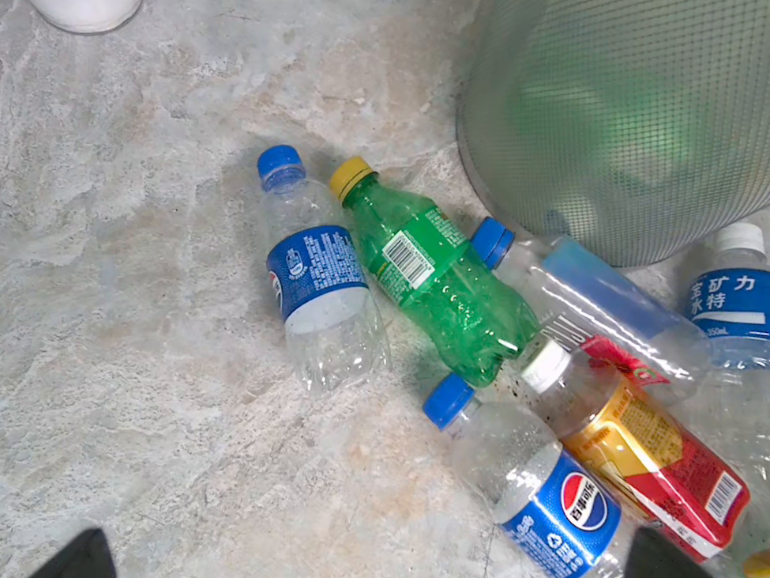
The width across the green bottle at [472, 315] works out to 6 centimetres.
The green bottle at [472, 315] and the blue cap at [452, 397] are 5 centimetres apart.
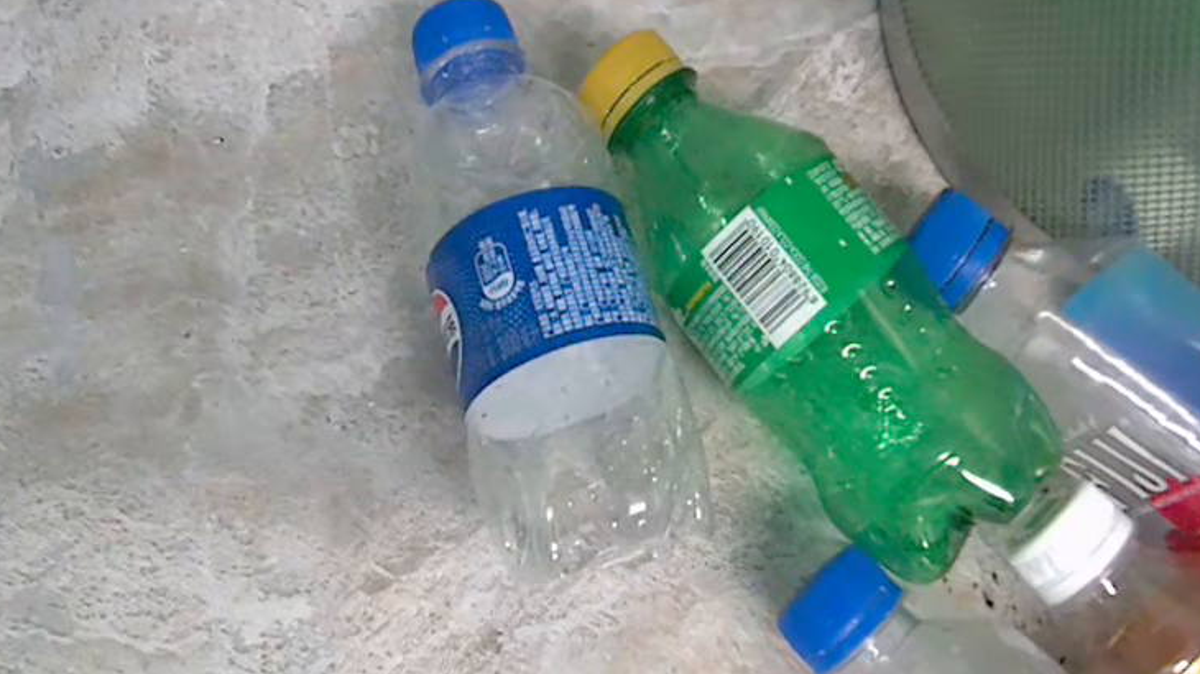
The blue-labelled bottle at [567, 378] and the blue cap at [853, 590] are 9 centimetres apart.
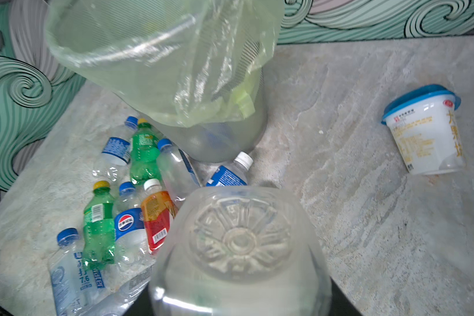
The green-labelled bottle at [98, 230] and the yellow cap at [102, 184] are 10 centimetres apart.
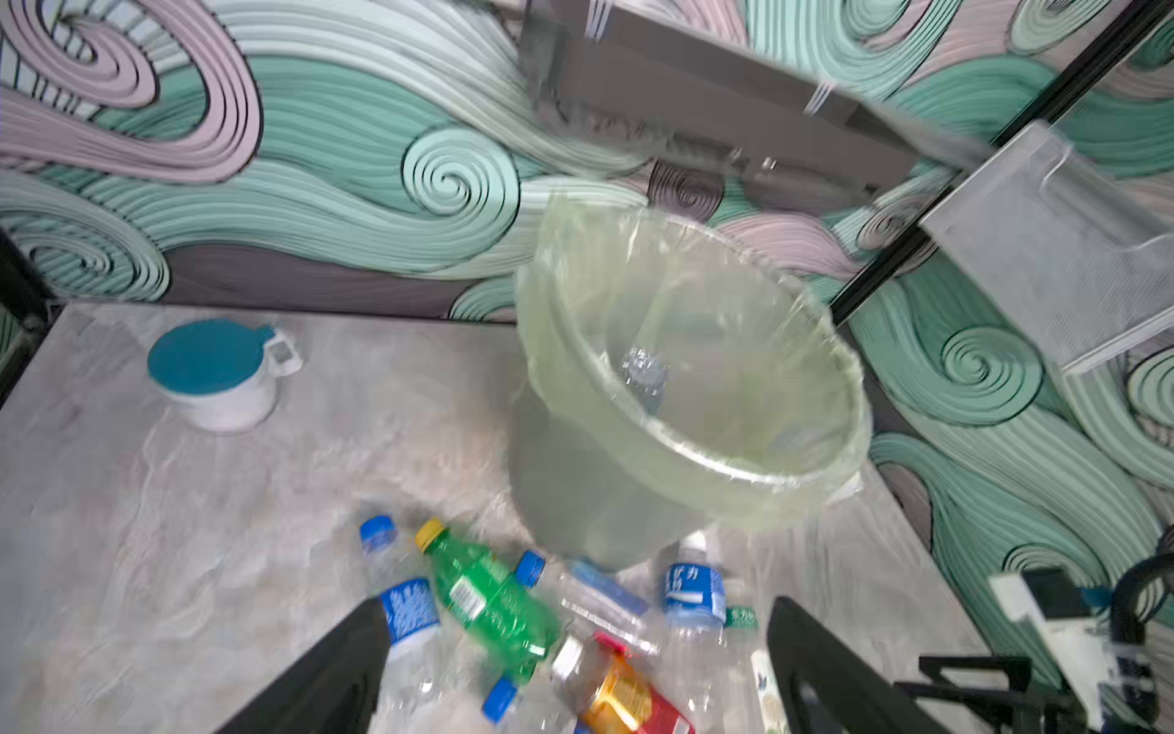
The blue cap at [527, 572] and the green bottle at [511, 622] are 5 centimetres apart.
